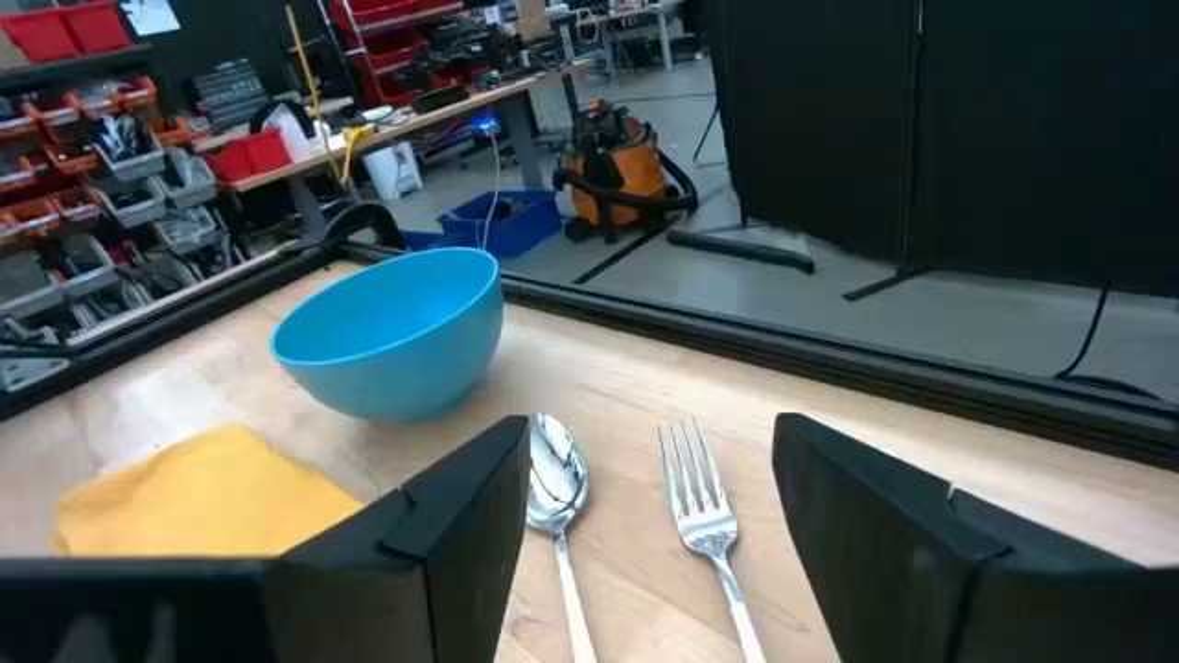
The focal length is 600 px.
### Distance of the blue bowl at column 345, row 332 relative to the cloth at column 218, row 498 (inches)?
The estimated distance from the blue bowl at column 345, row 332 to the cloth at column 218, row 498 is 5.1 inches.

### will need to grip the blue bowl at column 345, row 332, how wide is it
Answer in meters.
Side to side, the width of the blue bowl at column 345, row 332 is about 0.126 meters.

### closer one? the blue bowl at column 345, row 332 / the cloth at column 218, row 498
Between the blue bowl at column 345, row 332 and the cloth at column 218, row 498, the lens is nearest to the cloth.

